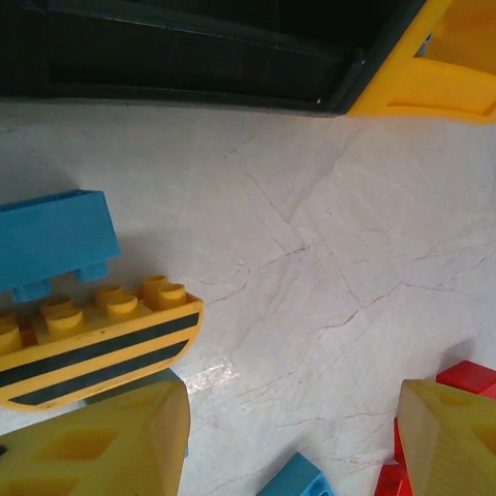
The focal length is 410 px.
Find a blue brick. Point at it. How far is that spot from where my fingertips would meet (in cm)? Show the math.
Where the fingertips would meet: at (293, 402), depth ≈ 9.3 cm
Blue brick: at (23, 243), depth ≈ 10.1 cm
Forward = object depth - fingertip depth = 10.1 - 9.3 = 0.8 cm
Right of the fingertips ≈ -6.8 cm
Down from the fingertips ≈ -3.7 cm
Total distance = √(forward² + right² + down²) = √(0.8² + (-6.8)² + (-3.7)²) = 7.8 cm
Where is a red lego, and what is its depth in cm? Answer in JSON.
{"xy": [471, 377], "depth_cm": 28.2}
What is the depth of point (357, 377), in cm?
23.4
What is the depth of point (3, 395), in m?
0.10
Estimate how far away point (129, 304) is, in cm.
12.3
